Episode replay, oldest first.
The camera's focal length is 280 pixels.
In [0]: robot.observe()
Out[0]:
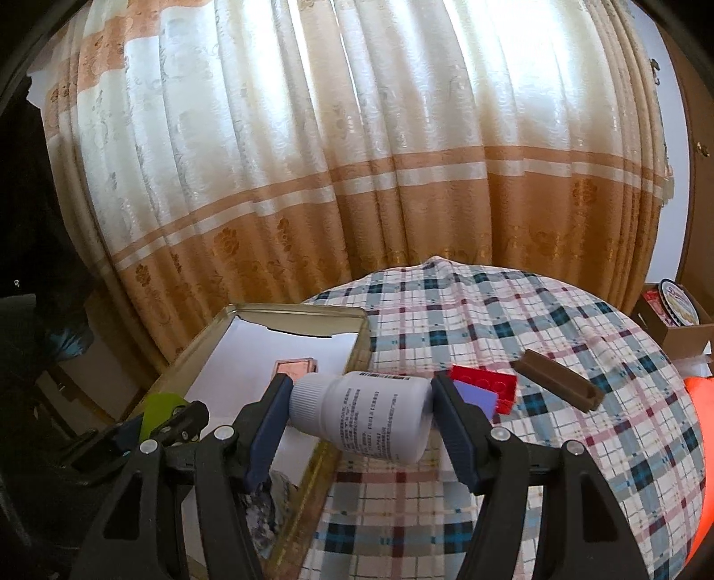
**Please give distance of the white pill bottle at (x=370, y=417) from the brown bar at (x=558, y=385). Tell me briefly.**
20.7 centimeters

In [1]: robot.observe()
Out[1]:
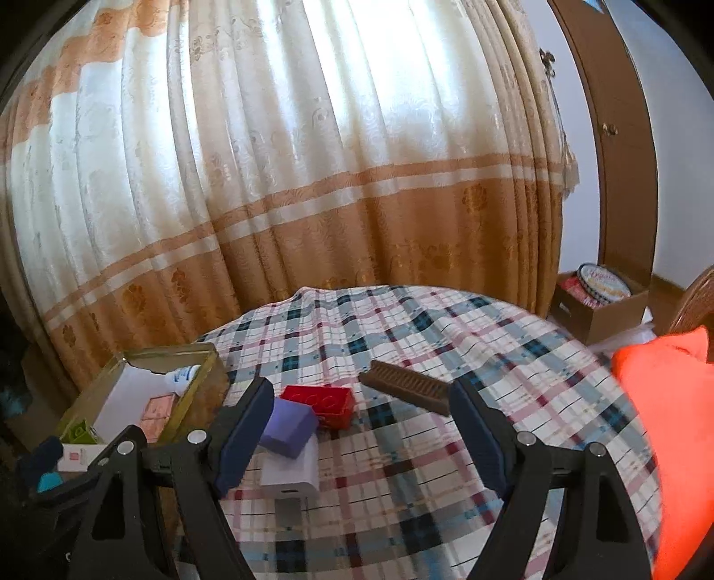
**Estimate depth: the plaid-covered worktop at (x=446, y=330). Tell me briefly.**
Maybe 28.4 centimeters.

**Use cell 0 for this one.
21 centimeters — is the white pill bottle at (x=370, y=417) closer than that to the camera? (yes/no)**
Yes.

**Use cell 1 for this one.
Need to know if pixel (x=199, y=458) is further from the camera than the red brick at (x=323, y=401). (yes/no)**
No.

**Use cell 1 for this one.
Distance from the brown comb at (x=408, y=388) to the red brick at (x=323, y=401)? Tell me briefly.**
Straight line: 7.1 centimeters.

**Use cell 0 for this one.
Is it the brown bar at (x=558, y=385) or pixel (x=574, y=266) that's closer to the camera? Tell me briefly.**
the brown bar at (x=558, y=385)

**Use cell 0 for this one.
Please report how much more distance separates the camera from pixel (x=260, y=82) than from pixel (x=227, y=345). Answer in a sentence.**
Pixel (x=260, y=82) is 9.1 centimeters farther back.

